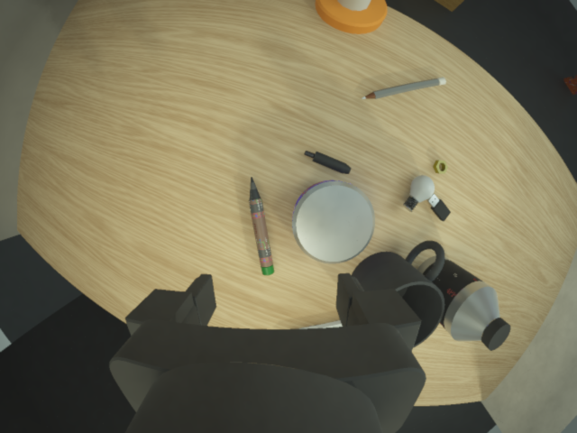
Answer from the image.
The plug at pixel (329,161) lies at roughly 23.8 cm from the camera.
The camera sees the can at pixel (333,221) at a depth of 22.6 cm.
The straight-line distance between the bulb at pixel (419,191) and the nut at pixel (443,164) is 6.0 cm.
The camera depth at the nut at pixel (443,164) is 24.1 cm.
From the viewpoint of this photo, the USB stick at pixel (438,207) is 24.6 cm away.
The z-distance from the camera to the mug at pixel (403,275) is 19.9 cm.
